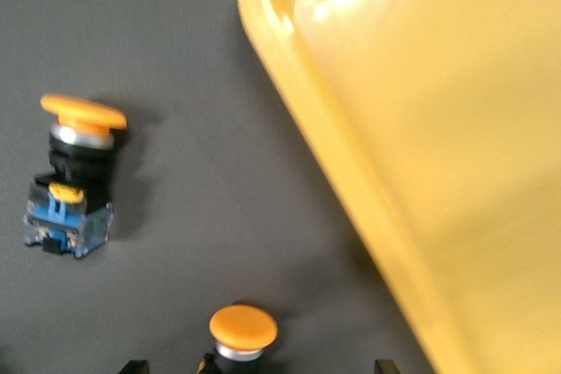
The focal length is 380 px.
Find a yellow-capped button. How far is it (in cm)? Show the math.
Pixel: (242, 327)
Edge pixels: (210, 327), (277, 327)
Apparent size = 277 - 210 = 67 px
Real size: about 4.0 cm
Distance from the camera = focal length * real size / apparent size = 380 * 4.0 / 67 = 22.7 cm
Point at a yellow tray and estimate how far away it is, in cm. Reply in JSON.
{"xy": [442, 114], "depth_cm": 20.8}
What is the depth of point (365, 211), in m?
0.19
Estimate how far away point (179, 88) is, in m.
0.21
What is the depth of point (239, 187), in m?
0.22
